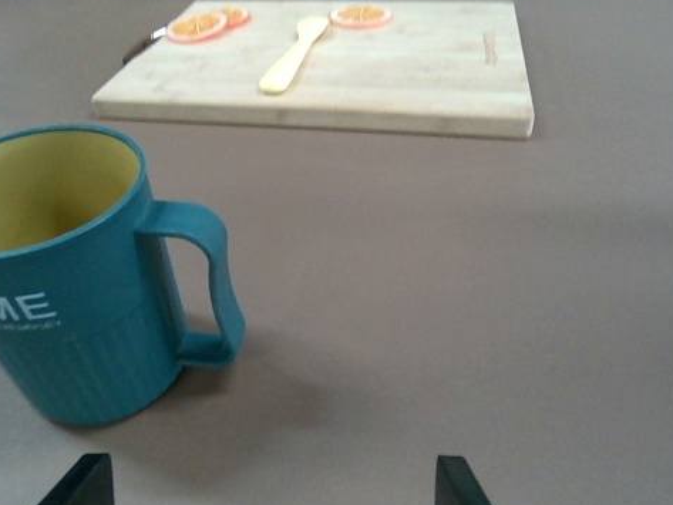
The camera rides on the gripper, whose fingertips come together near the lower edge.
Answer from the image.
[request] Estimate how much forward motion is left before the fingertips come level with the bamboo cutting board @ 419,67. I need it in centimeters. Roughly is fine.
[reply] 29 centimeters more.
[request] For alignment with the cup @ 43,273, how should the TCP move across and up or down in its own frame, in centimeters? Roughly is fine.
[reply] It's 7 centimeters to the left and 6 centimeters up in the gripper's frame.
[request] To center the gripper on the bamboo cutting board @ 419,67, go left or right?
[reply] From what I can see, right.
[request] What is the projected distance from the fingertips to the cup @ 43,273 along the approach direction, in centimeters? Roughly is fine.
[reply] Around 1 centimeter forward.
